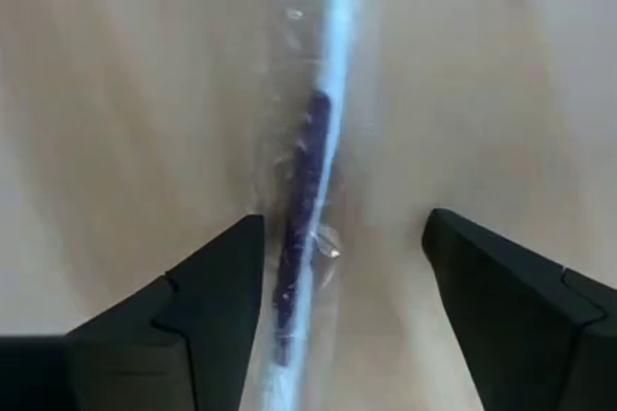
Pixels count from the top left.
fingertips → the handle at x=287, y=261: 0.019 metres.
